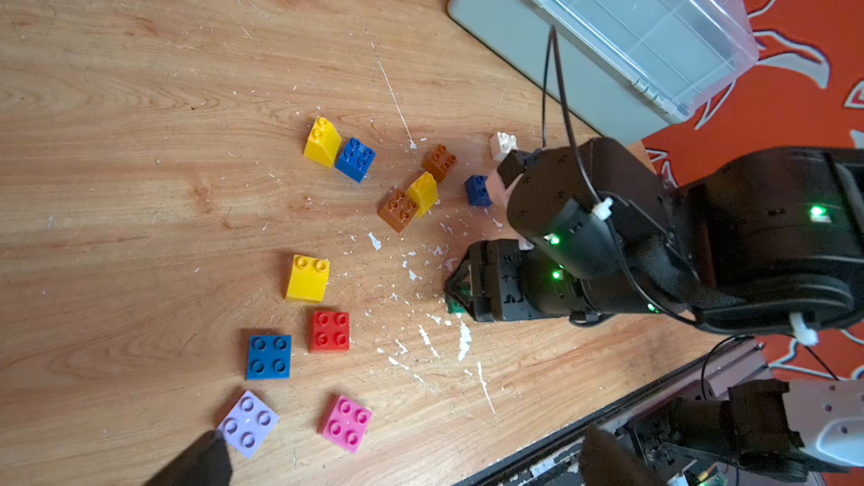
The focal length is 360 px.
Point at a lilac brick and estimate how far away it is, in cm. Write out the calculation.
Location: (248, 423)
Edges: (230, 410), (265, 438)
Size in pixels = √((265 - 230)² + (438 - 410)²) = 45 px
Actual size ≈ 3.2 cm
Distance from the camera = focal length · actual size / size in pixels = 360 · 3.2 / 45 = 25.6 cm
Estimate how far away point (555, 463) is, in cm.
38.0
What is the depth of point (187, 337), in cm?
28.1
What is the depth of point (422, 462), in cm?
32.3
